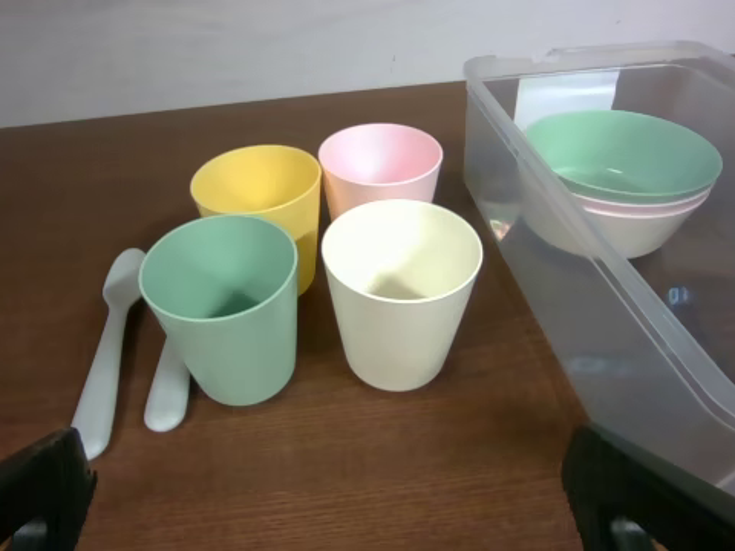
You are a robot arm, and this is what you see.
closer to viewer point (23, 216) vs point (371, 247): point (371, 247)
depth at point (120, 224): 0.40 m
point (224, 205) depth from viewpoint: 0.31 m
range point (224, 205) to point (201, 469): 0.16 m
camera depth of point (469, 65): 0.37 m
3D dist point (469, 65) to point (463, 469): 0.28 m
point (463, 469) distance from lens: 0.25 m
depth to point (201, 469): 0.24 m
